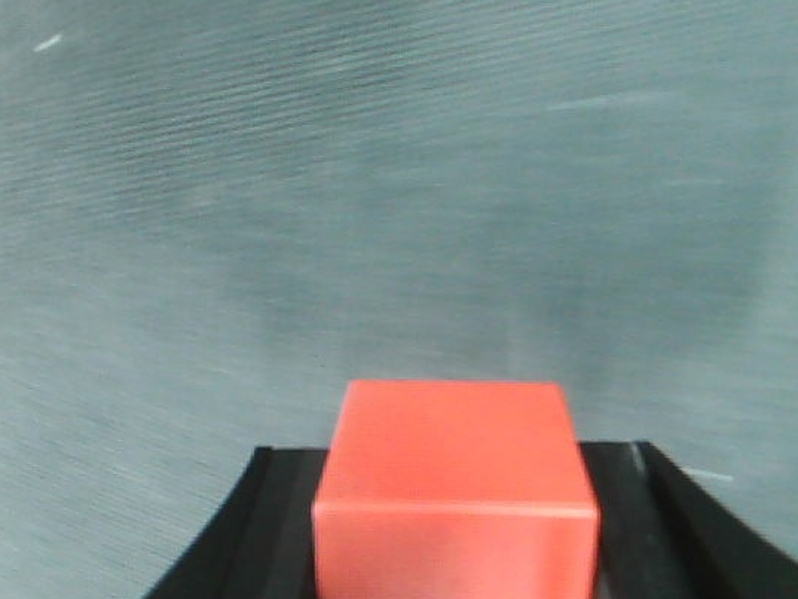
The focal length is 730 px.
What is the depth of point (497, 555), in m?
0.086
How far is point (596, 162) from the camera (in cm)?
14.1
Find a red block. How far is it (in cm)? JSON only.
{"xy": [455, 513], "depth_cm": 8.4}
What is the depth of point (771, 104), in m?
0.138
